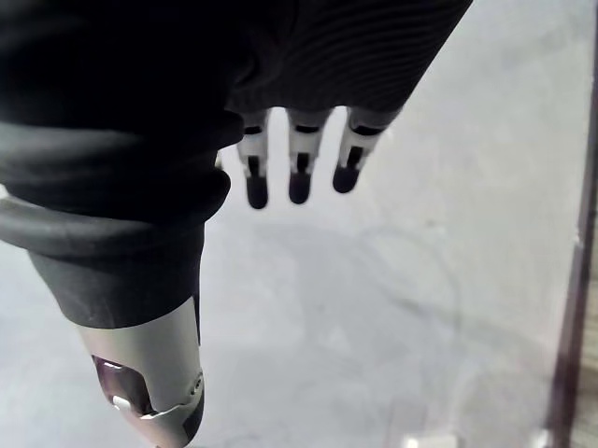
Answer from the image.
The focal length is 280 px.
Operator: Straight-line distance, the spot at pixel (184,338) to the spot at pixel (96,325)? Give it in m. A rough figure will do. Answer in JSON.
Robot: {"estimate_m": 0.02}
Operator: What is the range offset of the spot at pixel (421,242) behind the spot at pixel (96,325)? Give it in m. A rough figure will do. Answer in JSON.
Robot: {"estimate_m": 0.26}
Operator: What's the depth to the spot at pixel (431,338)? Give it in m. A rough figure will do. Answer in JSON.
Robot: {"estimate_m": 0.34}
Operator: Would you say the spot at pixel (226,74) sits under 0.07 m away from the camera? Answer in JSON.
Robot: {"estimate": true}
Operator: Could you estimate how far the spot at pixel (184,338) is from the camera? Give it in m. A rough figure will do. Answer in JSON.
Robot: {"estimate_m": 0.08}
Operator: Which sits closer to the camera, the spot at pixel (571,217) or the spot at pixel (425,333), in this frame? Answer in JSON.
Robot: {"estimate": "spot at pixel (425,333)"}
